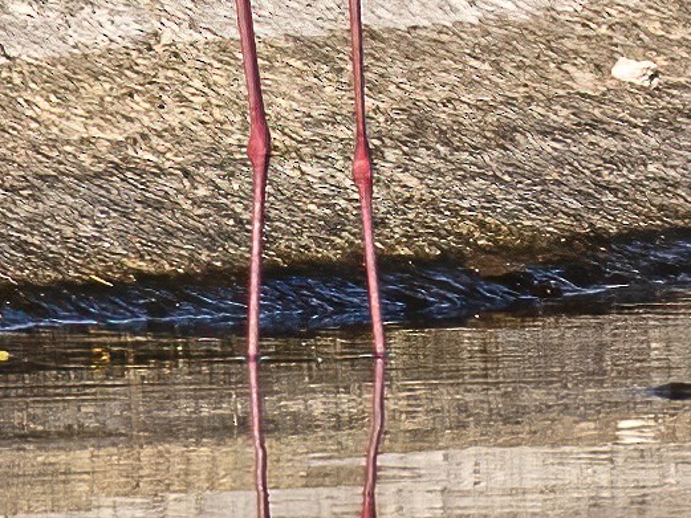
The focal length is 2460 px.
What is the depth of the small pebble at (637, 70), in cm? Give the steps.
Endpoints: (611, 69), (659, 76)
Real size: about 13.4 cm
Size in the image = sqrt((659 - 611)^2 + (76 - 69)^2) = 49 px
Depth = focal length * real size / size in the image = 2460 * 13.4 / 49 = 672.7 cm
